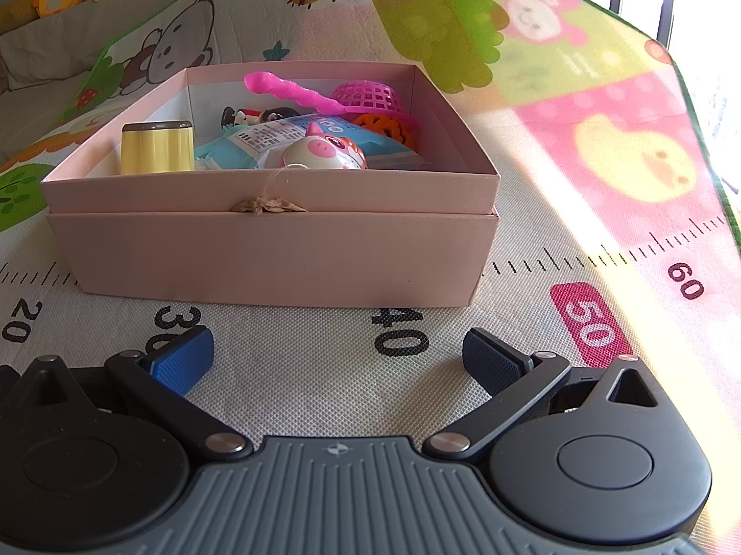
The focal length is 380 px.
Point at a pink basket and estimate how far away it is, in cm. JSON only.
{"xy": [367, 100], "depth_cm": 25.2}
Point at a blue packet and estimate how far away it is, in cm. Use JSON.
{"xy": [277, 136], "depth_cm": 20.9}
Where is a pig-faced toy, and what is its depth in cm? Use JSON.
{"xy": [325, 154], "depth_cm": 16.3}
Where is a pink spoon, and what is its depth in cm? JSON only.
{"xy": [292, 91], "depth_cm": 19.5}
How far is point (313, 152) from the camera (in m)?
0.162
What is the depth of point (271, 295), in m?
0.167
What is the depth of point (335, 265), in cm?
15.4
